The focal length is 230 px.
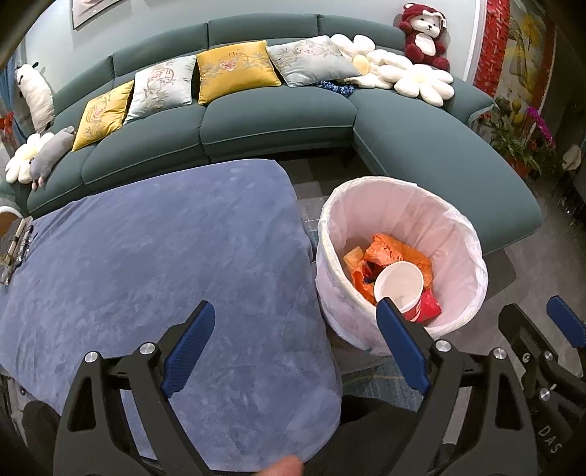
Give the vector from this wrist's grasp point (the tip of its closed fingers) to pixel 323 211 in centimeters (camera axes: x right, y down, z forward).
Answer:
(3.6, -6.7, 14.4)

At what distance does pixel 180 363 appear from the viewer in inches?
2.73

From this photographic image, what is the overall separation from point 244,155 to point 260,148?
84 millimetres

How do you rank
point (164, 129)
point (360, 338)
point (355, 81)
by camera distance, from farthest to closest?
point (355, 81) → point (164, 129) → point (360, 338)

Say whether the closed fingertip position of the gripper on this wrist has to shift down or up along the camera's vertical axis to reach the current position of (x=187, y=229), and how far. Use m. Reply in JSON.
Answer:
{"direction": "up", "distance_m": 0.051}

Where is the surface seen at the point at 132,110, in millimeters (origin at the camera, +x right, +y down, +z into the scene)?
(-893, -707, 860)

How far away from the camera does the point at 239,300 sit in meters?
0.304

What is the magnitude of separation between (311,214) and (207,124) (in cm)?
61.4

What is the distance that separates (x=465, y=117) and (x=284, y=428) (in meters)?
1.593

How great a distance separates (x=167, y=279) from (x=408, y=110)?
1.129 metres

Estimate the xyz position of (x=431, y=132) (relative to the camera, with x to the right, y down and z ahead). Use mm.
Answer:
(559, -427, 722)

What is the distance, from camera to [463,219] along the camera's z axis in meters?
0.279

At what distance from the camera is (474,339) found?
620 millimetres

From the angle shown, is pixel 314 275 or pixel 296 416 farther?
pixel 314 275

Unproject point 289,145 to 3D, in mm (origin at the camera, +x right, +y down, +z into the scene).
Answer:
(-20, -413, 959)

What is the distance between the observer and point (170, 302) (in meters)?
0.297

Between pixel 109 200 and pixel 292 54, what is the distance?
3.668 ft

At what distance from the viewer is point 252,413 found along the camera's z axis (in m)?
0.209

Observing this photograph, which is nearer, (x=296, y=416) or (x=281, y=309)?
(x=296, y=416)

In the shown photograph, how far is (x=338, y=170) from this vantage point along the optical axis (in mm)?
1192

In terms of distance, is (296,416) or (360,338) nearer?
(296,416)

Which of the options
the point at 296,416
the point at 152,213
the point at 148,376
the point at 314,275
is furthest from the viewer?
the point at 152,213

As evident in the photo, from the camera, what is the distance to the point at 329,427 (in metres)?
0.198

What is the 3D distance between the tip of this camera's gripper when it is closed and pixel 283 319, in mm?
175

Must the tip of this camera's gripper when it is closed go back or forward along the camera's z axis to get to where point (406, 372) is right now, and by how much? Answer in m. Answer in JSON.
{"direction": "back", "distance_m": 0.061}

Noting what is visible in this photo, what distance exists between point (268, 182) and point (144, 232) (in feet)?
0.917

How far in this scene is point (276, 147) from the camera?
952mm
